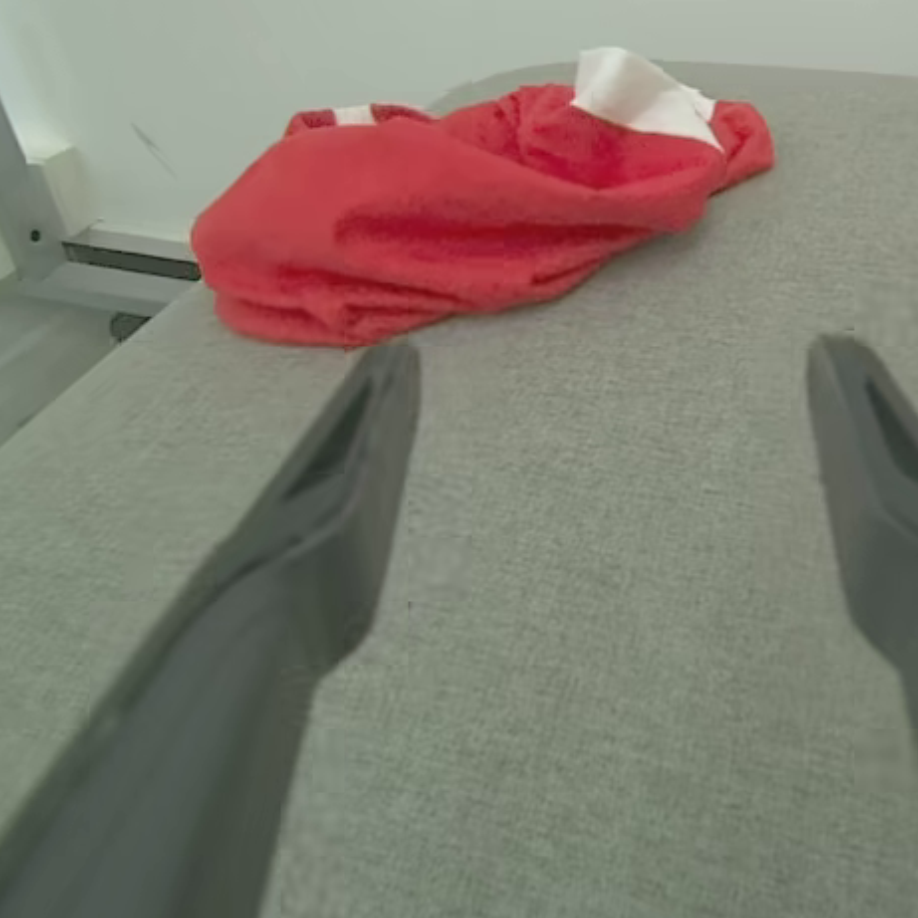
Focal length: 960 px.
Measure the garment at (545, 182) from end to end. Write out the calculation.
Actual span: about 22.6 cm
Opposite edges: (197, 257), (770, 134)
Span in pixels = sqrt((770 - 197)^2 + (257 - 134)^2) = 586 px
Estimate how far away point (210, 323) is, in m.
0.35
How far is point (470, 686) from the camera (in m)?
0.22
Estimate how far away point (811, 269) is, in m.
0.33
